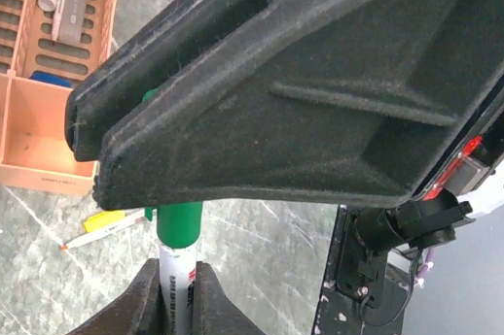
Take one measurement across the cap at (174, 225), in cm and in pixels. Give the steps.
Actual span ≈ 1.0 cm
Endpoints: (157, 225), (199, 225)
Span in the image = 199 - 157 = 42 px
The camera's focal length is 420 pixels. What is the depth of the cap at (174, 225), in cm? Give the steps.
Distance from the camera = focal length · actual span / span in the image = 420 · 1.0 / 42 = 10.0 cm
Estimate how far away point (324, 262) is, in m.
0.525
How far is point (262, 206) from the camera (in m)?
0.519
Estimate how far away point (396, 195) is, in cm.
10.3
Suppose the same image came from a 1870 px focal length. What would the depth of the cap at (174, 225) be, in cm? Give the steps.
Distance from the camera = focal length · actual span / span in the image = 1870 · 1.0 / 42 = 44.5 cm
